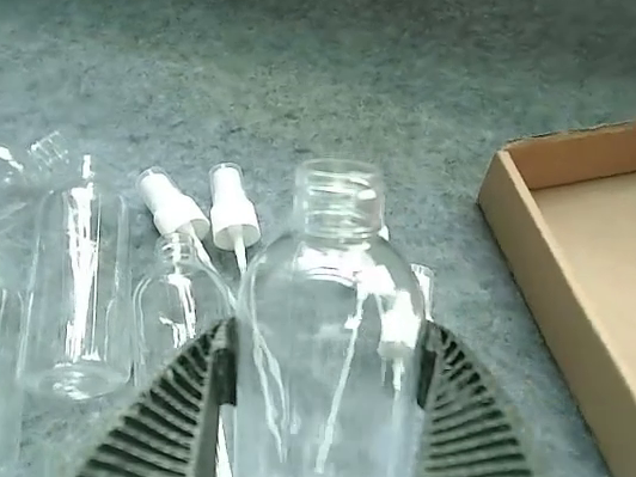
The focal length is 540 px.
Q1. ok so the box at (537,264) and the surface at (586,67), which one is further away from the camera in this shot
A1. The surface at (586,67)

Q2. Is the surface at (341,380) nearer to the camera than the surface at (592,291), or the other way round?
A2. The surface at (341,380)

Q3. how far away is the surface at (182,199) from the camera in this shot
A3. 26cm

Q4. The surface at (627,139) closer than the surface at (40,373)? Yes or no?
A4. No

